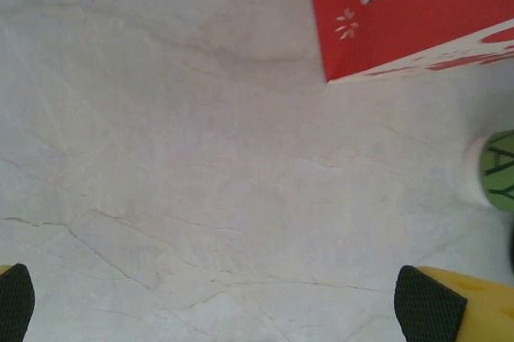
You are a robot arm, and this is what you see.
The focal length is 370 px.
Operator: Do I correct left or right to get aligned with the mint-green cup at x=492, y=156?
Robot: Right.
Operator: Give the along-axis distance from the fingertip plane to the mint-green cup at x=492, y=156.
Robot: 18.6cm.
